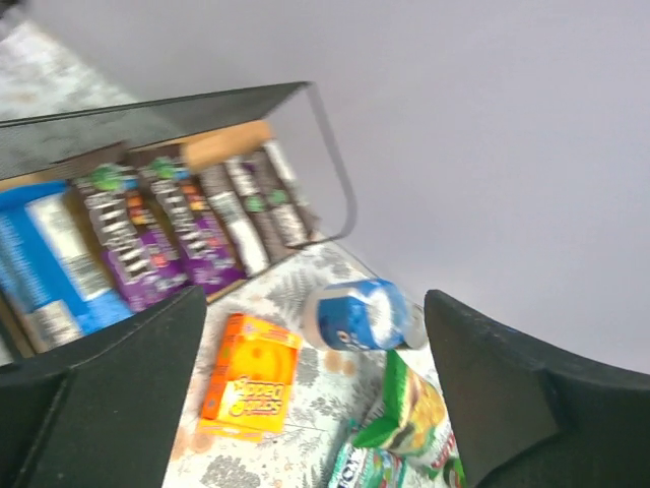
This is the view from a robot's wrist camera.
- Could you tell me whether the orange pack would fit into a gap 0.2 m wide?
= Yes
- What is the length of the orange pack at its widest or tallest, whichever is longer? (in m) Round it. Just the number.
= 0.16
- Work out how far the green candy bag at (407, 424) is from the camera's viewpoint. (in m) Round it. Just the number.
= 0.62
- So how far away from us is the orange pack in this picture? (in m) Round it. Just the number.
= 0.51
